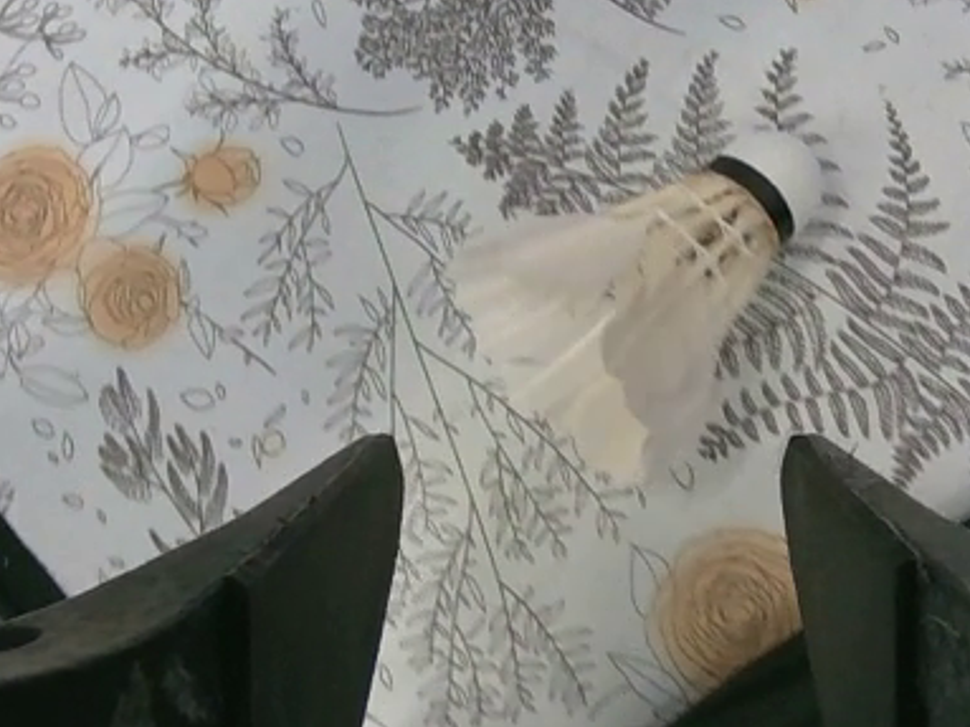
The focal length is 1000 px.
Input: Measure how far the white feather shuttlecock at (604, 312) is from the gripper's fingertips. Round it. Tell me briefly.
Output: 4 cm away.
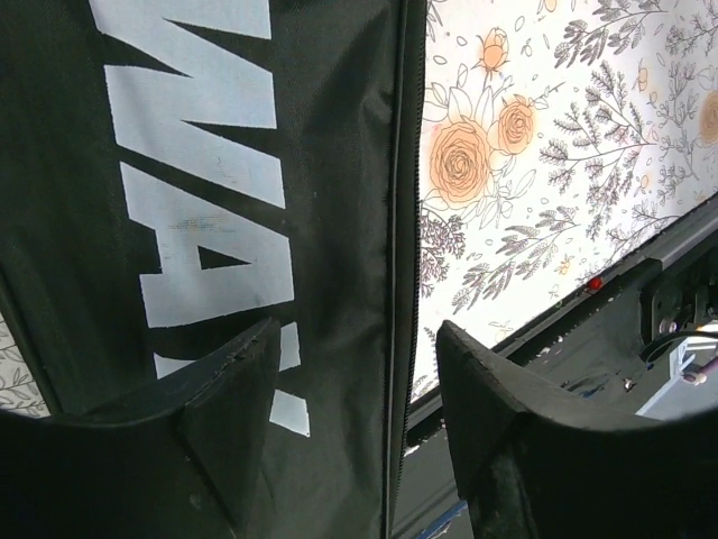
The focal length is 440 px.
Input: Measure how far the long black CROSSWAY bag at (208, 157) is from the gripper's fingertips. Round it. Tell me briefly.
Output: 7 cm away.
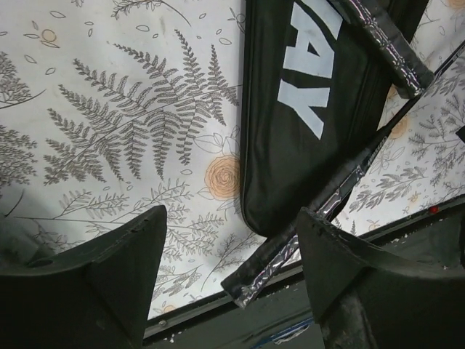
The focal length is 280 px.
Input: Measure how far the bag at (317, 81) is from the gripper's fingertips. Round it. Tell me briefly.
Output: 15 cm away.
